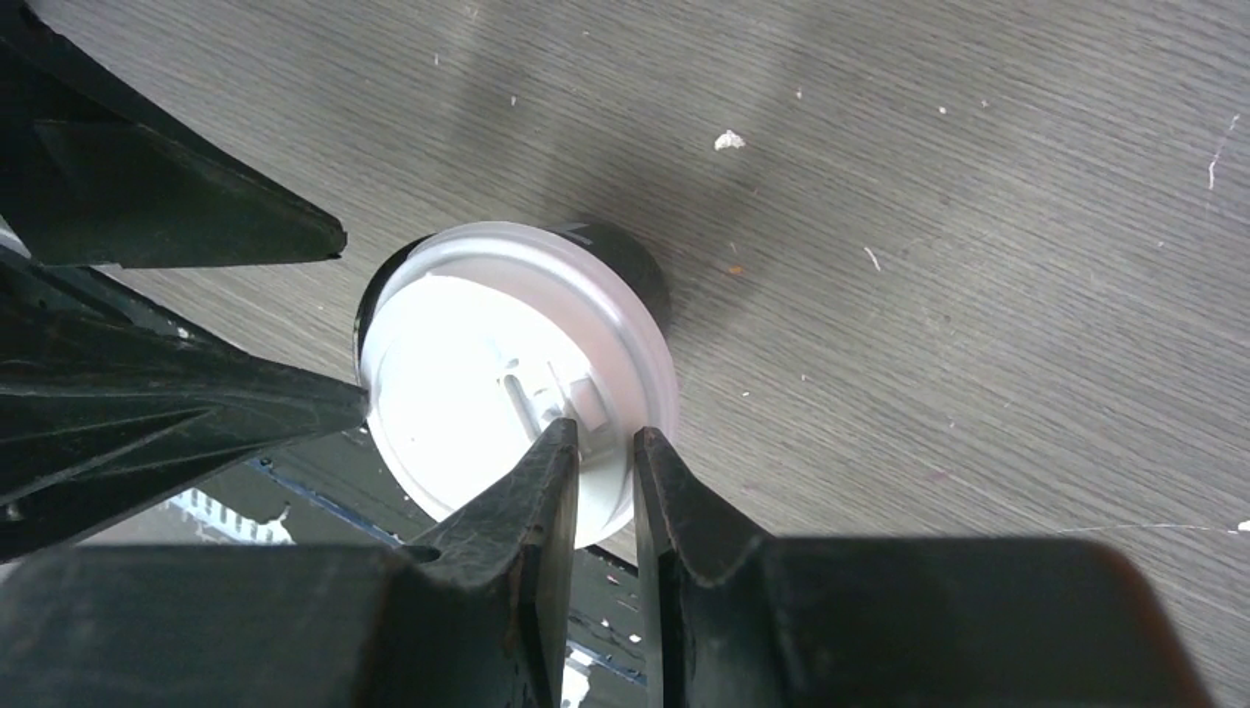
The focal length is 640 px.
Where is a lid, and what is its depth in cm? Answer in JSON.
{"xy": [513, 339], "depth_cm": 14.7}
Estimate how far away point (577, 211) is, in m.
0.249
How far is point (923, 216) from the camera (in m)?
0.214
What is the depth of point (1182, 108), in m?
0.184
